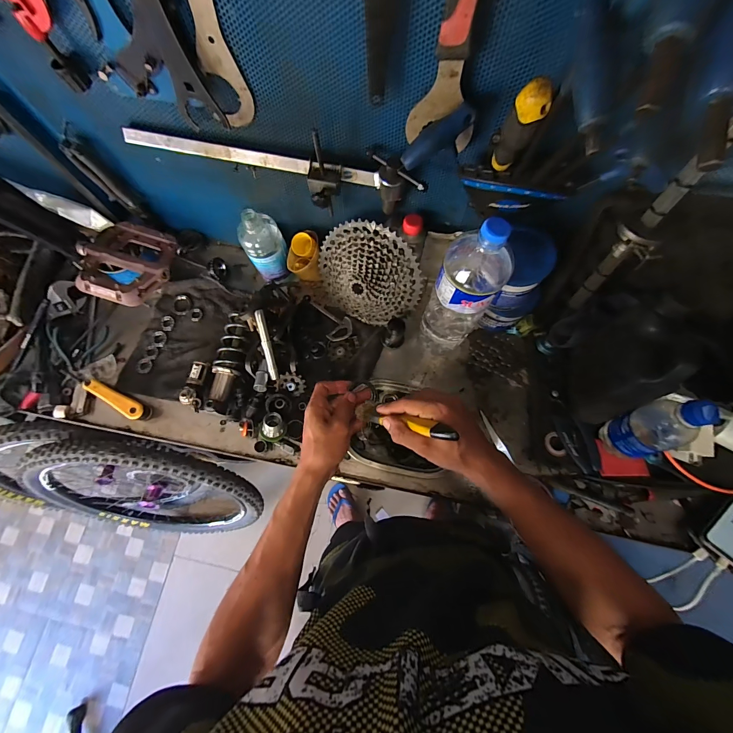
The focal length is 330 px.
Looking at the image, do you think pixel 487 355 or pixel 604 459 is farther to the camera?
pixel 487 355

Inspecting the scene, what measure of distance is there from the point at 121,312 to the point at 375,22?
0.66 metres

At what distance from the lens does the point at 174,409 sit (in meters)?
0.63

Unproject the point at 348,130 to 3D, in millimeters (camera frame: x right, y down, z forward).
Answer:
(-23, -305, 428)

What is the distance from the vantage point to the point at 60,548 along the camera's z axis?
1327 mm

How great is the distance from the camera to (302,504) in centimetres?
40.8

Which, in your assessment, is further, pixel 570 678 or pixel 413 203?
pixel 413 203

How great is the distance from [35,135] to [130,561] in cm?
144.7

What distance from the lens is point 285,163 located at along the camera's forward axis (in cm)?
46.5

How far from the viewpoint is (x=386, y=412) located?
17.18 inches

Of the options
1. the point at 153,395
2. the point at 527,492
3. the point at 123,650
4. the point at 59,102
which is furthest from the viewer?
the point at 123,650

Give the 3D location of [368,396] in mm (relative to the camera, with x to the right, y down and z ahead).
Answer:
(3, 47, 511)

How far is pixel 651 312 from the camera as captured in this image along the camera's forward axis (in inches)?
17.22

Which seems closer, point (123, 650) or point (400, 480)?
point (400, 480)

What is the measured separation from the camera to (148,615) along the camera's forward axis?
126.2cm

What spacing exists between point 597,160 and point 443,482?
48.5 cm

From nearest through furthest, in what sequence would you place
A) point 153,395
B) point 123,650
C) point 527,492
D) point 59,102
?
point 527,492 → point 59,102 → point 153,395 → point 123,650

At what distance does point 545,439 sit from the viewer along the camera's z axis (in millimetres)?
545

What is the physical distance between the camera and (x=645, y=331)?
42.2 cm

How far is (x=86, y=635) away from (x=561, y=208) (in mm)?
1979

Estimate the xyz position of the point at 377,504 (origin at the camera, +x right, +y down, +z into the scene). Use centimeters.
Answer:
(4.3, 56.2, 134.6)

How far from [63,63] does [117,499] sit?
1.29m

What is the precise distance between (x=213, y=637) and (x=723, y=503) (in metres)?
0.76
